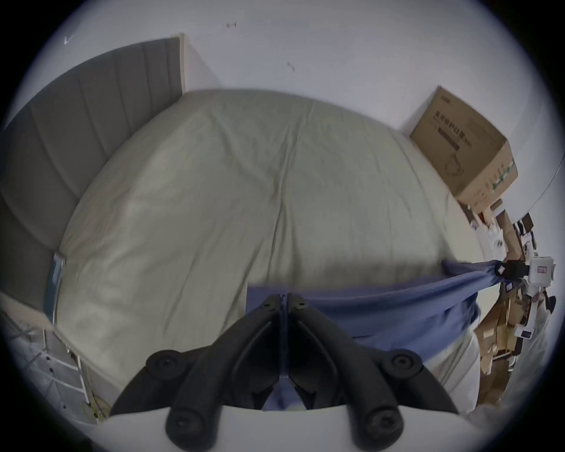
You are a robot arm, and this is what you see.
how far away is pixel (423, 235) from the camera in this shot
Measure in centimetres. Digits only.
34.3
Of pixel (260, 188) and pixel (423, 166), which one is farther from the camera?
pixel (423, 166)
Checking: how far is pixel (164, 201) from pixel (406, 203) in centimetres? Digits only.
59.2
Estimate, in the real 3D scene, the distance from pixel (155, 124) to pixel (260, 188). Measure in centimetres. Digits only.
52.0
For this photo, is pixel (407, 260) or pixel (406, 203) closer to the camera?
pixel (407, 260)
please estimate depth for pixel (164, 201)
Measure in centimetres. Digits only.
26.3
